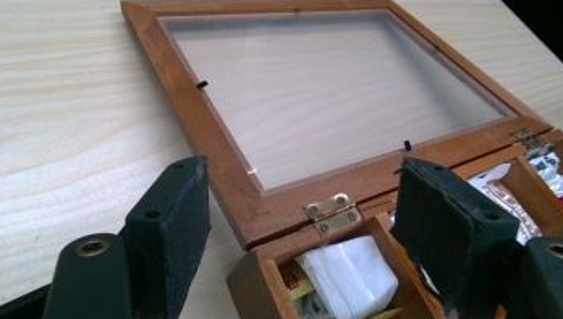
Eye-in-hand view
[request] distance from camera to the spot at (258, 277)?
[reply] approximately 0.14 m
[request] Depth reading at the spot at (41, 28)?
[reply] approximately 0.22 m
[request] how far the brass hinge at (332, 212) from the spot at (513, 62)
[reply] approximately 0.38 m
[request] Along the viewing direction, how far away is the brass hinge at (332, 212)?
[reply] approximately 0.16 m
